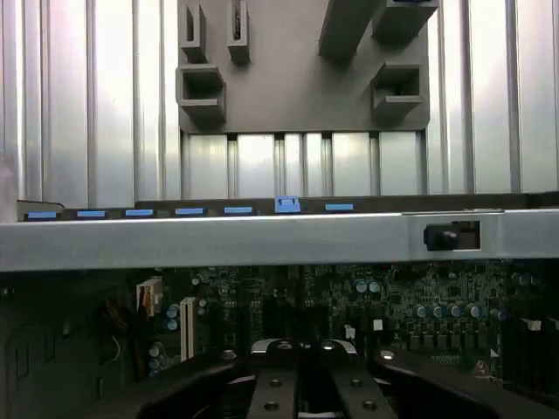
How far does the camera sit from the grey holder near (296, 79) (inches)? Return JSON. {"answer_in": 11.4}
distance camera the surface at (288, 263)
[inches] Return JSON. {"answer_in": 4.7}
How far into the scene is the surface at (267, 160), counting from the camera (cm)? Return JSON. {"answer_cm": 29.3}
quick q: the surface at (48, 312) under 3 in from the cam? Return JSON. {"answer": false}
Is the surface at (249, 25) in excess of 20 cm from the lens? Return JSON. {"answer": true}
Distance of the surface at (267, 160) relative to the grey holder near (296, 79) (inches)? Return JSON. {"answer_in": 2.8}
